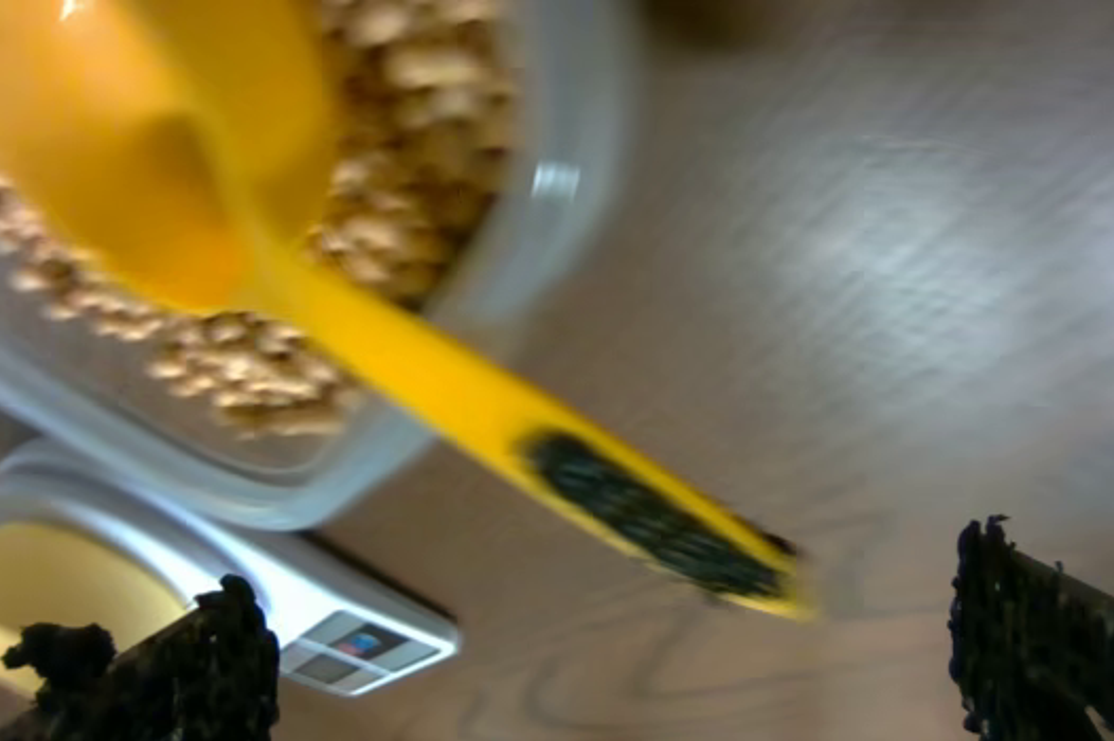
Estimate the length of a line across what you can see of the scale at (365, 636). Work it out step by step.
Actual size ≈ 21.7 cm
Opposite edges: (5, 460), (418, 670)
Size in pixels = √((418 - 5)² + (670 - 460)²) = 463 px
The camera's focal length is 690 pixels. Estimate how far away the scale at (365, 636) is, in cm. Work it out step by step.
Depth = focal length × actual size / size in pixels = 690 × 21.7 / 463 = 32.3 cm
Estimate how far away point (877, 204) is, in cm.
14.5
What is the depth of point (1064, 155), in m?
0.128
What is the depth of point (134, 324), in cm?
15.4
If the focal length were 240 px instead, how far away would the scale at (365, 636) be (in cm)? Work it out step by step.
Depth = focal length × actual size / size in pixels = 240 × 21.7 / 463 = 11.2 cm
